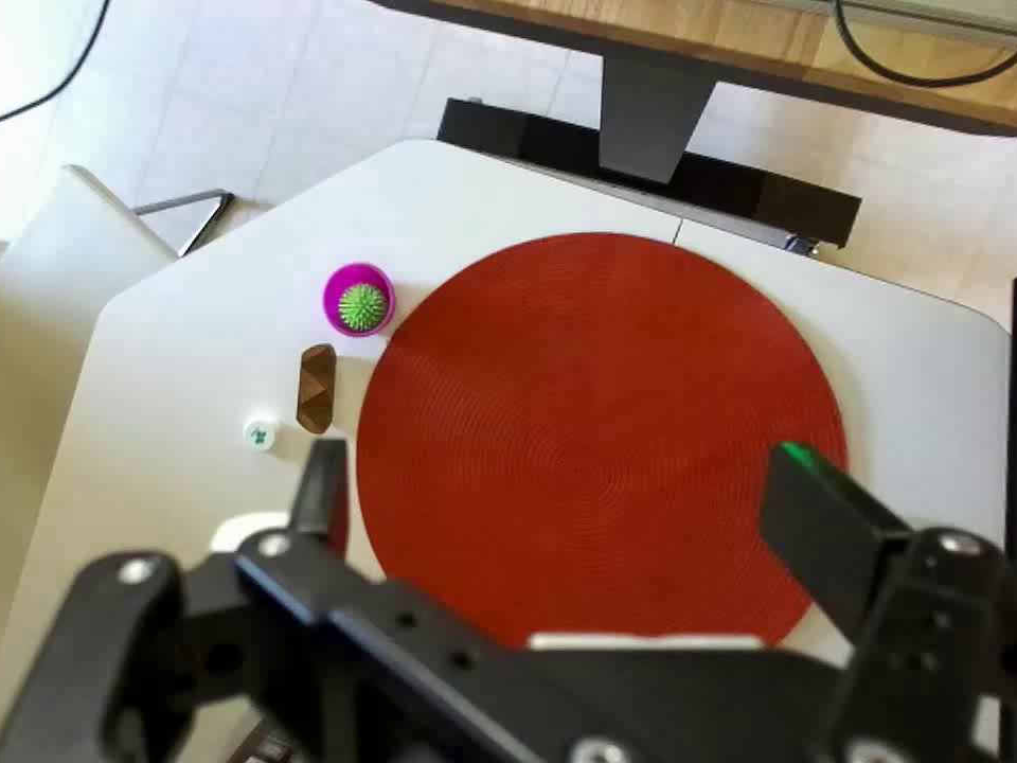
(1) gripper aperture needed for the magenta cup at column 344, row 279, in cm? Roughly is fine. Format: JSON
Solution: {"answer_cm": 6}
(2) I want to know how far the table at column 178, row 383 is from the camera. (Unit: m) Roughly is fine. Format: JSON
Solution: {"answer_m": 0.69}
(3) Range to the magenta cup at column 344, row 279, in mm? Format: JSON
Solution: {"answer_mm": 613}
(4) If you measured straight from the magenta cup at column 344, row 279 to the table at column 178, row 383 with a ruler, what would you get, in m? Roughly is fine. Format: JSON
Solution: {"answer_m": 0.19}
